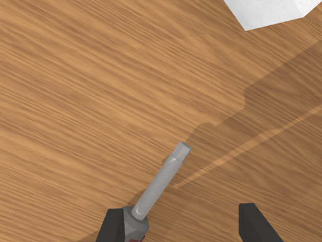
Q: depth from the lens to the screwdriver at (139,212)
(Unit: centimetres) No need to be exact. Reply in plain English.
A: The z-distance from the camera to the screwdriver at (139,212) is 16 centimetres.
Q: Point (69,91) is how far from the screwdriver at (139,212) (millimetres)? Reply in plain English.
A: distance from the screwdriver at (139,212) to point (69,91) is roughly 87 millimetres
